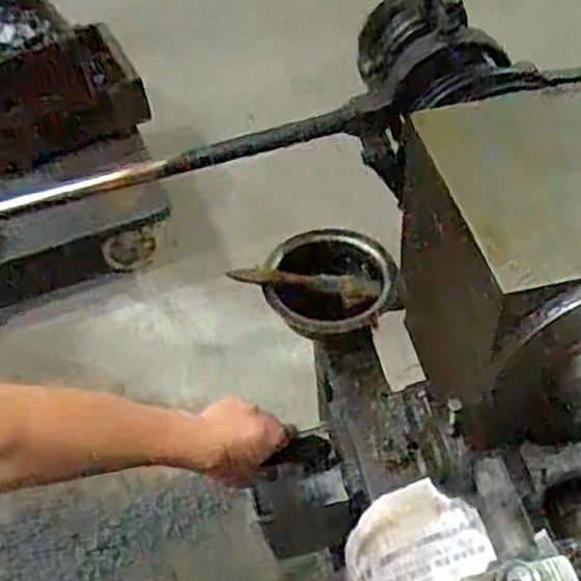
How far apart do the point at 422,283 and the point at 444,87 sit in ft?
0.665

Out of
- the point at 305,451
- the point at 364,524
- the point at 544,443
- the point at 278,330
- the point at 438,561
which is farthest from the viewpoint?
the point at 278,330

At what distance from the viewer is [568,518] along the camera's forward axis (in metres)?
0.514

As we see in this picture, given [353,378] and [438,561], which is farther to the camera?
[353,378]

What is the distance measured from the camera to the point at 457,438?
1.704 ft

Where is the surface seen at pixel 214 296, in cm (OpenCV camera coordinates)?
(-18.4, 1.4, 179.1)

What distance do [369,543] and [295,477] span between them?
0.116m

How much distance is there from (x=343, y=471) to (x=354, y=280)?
0.187 metres

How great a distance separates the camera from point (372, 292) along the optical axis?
2.408 ft

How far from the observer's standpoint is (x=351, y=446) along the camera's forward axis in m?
0.708

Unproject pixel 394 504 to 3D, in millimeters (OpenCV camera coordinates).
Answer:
(90, 184, 631)

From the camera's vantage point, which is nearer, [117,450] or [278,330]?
[117,450]

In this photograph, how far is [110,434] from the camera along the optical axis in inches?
20.27

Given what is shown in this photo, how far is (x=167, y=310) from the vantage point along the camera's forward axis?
1.817 m

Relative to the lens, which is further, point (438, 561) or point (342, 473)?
point (342, 473)

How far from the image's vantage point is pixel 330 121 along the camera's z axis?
2.114ft

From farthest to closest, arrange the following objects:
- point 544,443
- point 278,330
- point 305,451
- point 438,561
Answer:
point 278,330
point 305,451
point 438,561
point 544,443

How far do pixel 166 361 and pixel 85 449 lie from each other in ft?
4.394

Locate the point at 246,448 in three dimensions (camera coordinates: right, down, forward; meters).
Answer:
(-0.038, 0.136, 0.635)

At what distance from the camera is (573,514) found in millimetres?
511

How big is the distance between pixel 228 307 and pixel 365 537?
3.857ft

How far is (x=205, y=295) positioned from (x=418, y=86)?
1.227m

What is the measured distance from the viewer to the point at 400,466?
67.4 centimetres
